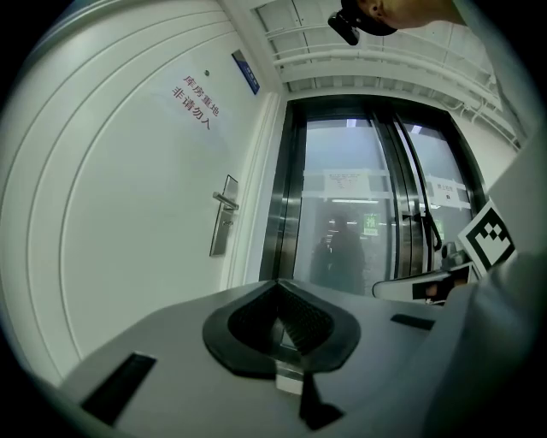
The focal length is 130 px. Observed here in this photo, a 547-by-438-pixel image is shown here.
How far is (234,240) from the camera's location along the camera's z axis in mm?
527

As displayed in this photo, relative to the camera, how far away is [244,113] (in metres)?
0.546

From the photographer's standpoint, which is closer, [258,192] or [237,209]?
[237,209]

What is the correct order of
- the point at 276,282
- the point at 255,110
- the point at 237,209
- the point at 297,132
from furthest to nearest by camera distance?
the point at 297,132 → the point at 255,110 → the point at 237,209 → the point at 276,282

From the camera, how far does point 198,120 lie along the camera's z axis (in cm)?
33.2

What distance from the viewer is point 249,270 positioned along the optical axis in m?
0.651

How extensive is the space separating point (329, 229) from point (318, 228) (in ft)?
0.236

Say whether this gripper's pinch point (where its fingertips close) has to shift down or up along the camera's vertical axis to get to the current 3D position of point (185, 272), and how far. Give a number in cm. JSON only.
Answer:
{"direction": "down", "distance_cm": 11.7}

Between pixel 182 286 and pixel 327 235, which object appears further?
pixel 327 235

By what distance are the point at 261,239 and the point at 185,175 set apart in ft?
1.759

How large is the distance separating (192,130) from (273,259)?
2.374 ft

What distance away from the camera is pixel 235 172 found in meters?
0.543

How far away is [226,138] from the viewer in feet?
1.536

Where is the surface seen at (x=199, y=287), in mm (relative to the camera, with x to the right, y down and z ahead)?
(-261, 244, 389)

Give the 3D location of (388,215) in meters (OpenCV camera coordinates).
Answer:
(0.730, -0.019, 0.662)

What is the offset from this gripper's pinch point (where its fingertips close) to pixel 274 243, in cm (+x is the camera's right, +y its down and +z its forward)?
(0.0, 10.0, 66.0)

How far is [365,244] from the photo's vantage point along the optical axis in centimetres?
68.6

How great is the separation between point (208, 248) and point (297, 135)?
1.149 metres

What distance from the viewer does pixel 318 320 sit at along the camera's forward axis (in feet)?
0.202

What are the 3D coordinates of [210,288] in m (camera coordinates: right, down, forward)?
(-0.243, 0.273, 0.434)

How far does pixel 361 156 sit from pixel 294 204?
0.639 meters

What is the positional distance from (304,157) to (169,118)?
0.932 meters

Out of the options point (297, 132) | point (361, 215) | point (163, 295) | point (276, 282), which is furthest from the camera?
point (297, 132)

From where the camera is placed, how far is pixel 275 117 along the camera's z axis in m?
0.761

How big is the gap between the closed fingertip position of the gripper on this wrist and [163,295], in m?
0.390

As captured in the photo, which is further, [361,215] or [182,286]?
[361,215]

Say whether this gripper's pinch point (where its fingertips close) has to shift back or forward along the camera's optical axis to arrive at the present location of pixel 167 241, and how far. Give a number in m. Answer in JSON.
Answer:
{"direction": "forward", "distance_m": 0.185}
